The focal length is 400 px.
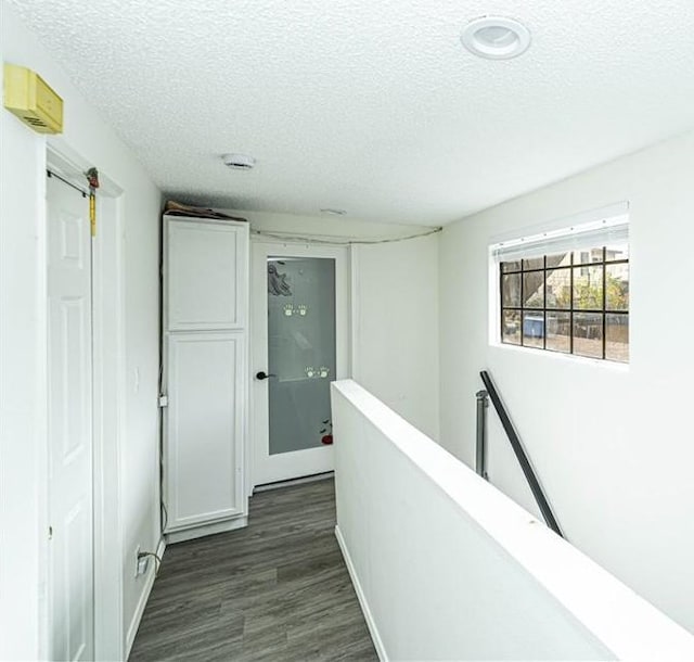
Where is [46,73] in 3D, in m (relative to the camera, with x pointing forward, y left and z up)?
(1.13, 0.85, 0.73)

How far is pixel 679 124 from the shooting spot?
1.60m

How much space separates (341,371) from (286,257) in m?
1.13

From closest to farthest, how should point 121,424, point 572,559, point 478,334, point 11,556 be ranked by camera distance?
point 572,559 < point 11,556 < point 121,424 < point 478,334

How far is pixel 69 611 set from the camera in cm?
150

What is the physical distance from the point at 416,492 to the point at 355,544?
4.00 ft

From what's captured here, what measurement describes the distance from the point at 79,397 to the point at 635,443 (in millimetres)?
2478

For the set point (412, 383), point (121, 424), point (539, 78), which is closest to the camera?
point (539, 78)

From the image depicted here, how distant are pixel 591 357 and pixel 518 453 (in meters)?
0.80

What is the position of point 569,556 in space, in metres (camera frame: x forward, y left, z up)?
(0.77, -0.43, -0.43)

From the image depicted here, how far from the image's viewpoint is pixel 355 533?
2.23 m

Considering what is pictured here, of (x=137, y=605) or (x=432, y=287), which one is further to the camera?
(x=432, y=287)

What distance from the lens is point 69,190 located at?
4.75 ft

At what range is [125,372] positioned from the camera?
181cm

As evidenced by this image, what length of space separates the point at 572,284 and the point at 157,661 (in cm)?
296

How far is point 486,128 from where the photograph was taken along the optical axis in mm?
1639

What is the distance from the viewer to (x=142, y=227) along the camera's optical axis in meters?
2.17

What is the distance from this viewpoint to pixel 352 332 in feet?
11.9

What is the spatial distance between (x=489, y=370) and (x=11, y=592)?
9.47ft

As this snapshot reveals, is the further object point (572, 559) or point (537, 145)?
point (537, 145)

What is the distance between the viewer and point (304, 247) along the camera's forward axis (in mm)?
3482

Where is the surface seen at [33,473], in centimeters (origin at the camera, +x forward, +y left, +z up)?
(99, 77, -35)

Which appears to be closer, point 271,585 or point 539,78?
point 539,78
